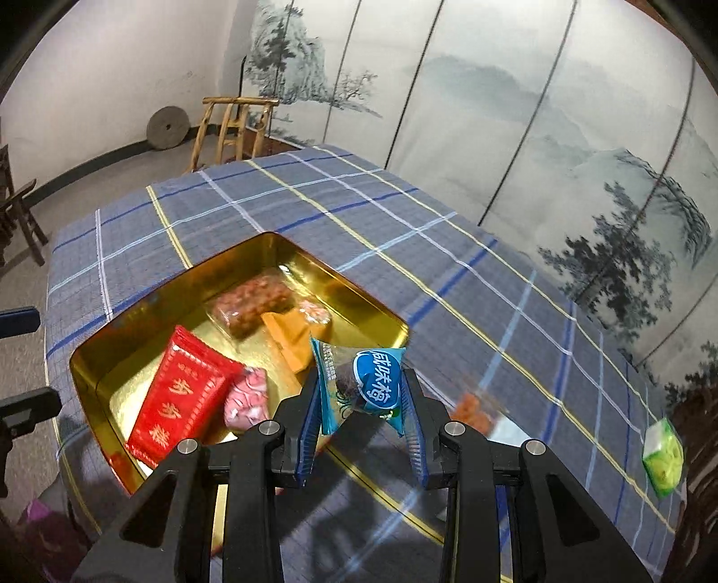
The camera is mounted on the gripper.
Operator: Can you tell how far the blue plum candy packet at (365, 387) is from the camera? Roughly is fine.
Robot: ~11 centimetres
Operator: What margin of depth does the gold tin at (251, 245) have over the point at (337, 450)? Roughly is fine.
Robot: ~6 centimetres
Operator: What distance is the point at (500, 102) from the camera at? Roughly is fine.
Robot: ~69 centimetres
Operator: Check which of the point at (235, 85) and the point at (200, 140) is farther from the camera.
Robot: The point at (235, 85)
